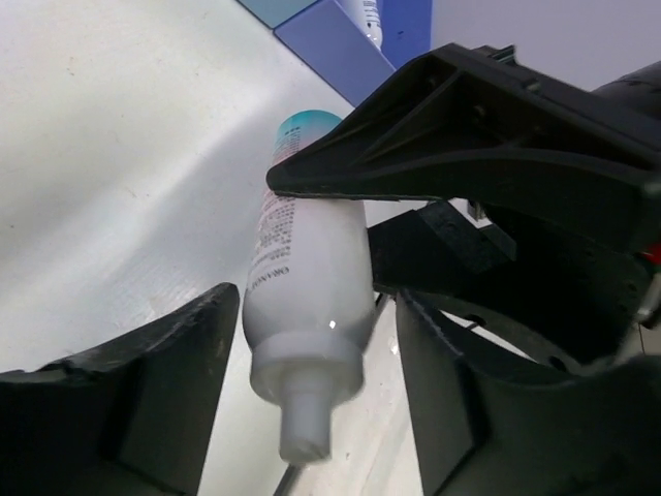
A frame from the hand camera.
Kindly provide the distance between the surface at (214, 51) and the surface at (38, 221).
A. 18.6 centimetres
B. 37.2 centimetres
A
I'm trying to figure out if the surface at (118, 129) or the surface at (516, 19) is closer to the camera. Which?
A. the surface at (516, 19)
B. the surface at (118, 129)
B
Depth reading at the surface at (176, 131)?
A. 28.6 centimetres
B. 47.5 centimetres
C. 17.2 centimetres
A
closer to camera: the surface at (214, 51) or the surface at (423, 185)?
A. the surface at (423, 185)
B. the surface at (214, 51)
A
